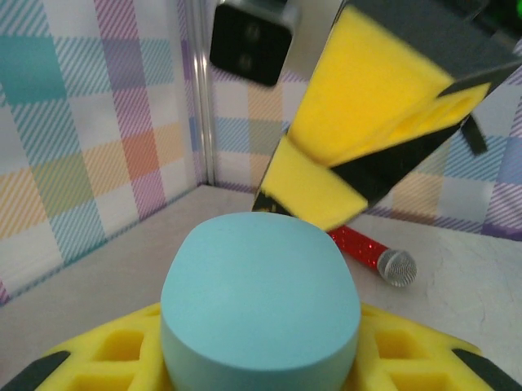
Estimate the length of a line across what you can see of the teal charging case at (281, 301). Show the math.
Real size ≈ 3.7 cm
Edges: (161, 301), (359, 301)
Size in pixels = 359 - 161 = 198 px
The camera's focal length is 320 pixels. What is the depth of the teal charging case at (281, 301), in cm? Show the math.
Distance = focal length × real size / size in pixels = 320 × 3.7 / 198 = 6.0 cm
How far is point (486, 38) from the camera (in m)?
0.09
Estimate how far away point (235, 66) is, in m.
0.18
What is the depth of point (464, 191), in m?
0.63
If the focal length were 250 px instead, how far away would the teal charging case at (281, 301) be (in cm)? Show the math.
Distance = focal length × real size / size in pixels = 250 × 3.7 / 198 = 4.7 cm
